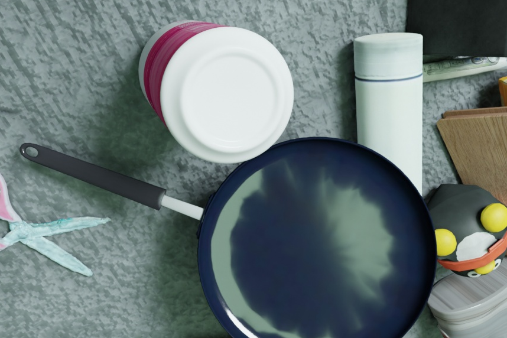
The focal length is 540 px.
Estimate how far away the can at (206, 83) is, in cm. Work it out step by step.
Endpoints: (141, 91), (293, 91)
True size ≈ 11.5 cm
Size in pixels = 293 - 141 = 152 px
Depth = focal length · true size / size in pixels = 540 · 11.5 / 152 = 40.9 cm
